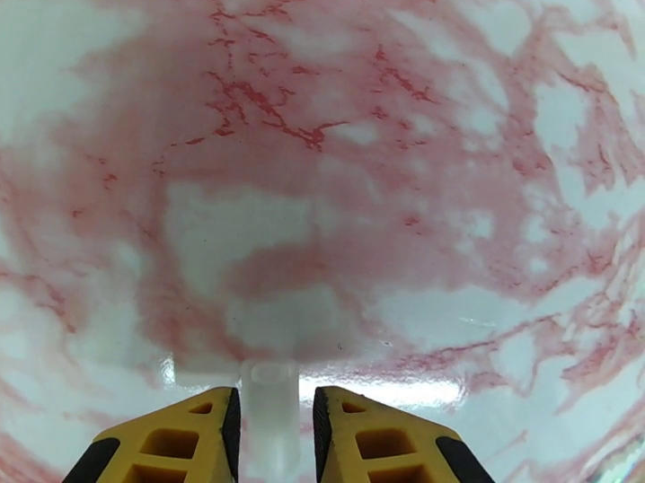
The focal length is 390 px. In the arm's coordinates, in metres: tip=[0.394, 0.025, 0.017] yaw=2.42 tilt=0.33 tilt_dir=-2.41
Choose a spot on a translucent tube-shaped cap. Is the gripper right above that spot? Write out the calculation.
Translucent tube-shaped cap: pixel (269, 383)
Where the gripper would land: (283, 377)
Gap right in the picture ≈ -0.004 m
Gap up in the picture ≈ -0.002 m
Picture right, in the arm's axes = (cos(yaw), sin(yaw)) = (cos(2.42), sin(2.42)) = (-0.751, 0.661)
Picture up, in the arm's axes = (-sin(yaw), cos(yaw)) = (-0.661, -0.751)
Move = gap right · picture right + gap up · picture up = -0.004 · (-0.751, 0.661) + (-0.002) · (-0.661, -0.751) = (0.004, -0.001) m
Goal = tip + move = (0.394, 0.025) + (0.004, -0.001) = (0.398, 0.024) m
Length of the move = √(0.004² + (-0.001)²) = 0.004 m
Lined up (within 0.02 m)? 0.004 < 0.02, so yes
